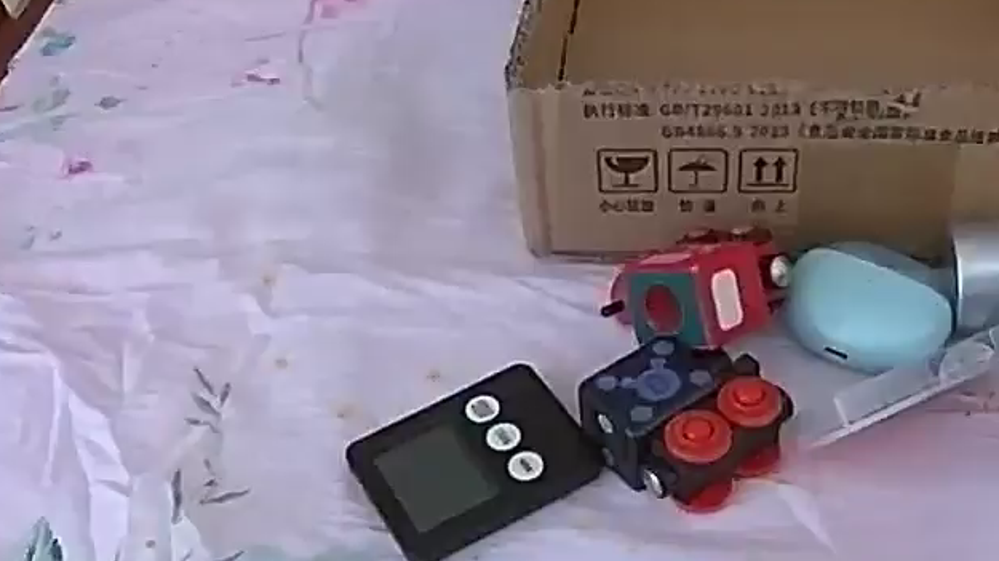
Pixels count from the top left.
Operator: Which side of the image, right or left, is farther from the cardboard box seen at <807, 35>?
Robot: left
Operator: If the wrinkled floral cloth seen at <222, 230> is the target, which direction of camera turn would worsen the aim, right or left?
Robot: right
